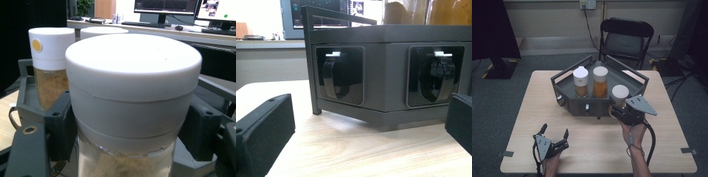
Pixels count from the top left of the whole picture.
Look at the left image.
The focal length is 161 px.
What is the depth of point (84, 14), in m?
3.63
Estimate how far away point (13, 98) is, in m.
0.53
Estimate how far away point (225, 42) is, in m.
1.29
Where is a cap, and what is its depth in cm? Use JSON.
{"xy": [135, 74], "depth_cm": 5.1}
